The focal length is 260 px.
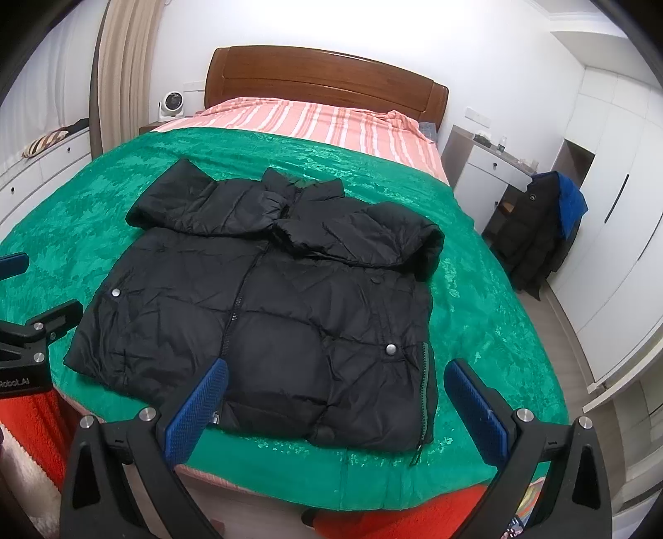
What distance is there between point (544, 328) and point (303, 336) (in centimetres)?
189.5

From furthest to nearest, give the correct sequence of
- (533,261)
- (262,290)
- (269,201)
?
(533,261), (269,201), (262,290)

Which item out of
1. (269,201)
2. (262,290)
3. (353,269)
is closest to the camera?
(262,290)

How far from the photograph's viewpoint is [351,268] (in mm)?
397

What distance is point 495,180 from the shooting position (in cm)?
144.3

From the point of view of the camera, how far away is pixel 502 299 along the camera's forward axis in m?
0.514

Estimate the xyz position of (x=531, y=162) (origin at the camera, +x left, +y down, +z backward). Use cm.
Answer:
(-184.9, -115.0, -166.1)

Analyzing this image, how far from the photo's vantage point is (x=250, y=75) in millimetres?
1380

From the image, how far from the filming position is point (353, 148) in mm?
1183

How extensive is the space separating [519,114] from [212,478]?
2.735 m

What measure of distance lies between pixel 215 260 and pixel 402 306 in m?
0.293

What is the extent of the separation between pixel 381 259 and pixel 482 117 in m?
2.082

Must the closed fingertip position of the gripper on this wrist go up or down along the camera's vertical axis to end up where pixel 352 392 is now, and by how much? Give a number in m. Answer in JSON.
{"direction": "down", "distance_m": 0.086}

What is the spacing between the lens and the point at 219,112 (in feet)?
4.610

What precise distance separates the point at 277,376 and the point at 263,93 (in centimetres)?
202.2

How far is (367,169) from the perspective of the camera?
2.992ft

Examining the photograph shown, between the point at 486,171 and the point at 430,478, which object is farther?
the point at 486,171

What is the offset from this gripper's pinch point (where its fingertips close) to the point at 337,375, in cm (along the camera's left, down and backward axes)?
(-0.2, 6.9, -15.7)

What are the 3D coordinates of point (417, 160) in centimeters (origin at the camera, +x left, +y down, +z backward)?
(-46.7, -70.3, -126.5)

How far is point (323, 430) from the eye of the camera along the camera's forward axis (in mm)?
250

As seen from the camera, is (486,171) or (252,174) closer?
(252,174)

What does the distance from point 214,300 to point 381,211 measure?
0.361 m

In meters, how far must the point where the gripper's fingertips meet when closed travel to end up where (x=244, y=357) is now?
0.169

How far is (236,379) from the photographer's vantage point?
9.68 inches

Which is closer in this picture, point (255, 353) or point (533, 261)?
point (255, 353)

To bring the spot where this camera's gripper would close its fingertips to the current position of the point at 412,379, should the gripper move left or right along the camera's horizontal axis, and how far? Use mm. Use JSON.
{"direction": "right", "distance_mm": 96}

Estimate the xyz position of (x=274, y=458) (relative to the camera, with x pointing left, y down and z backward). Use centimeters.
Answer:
(6.8, 19.6, -23.4)
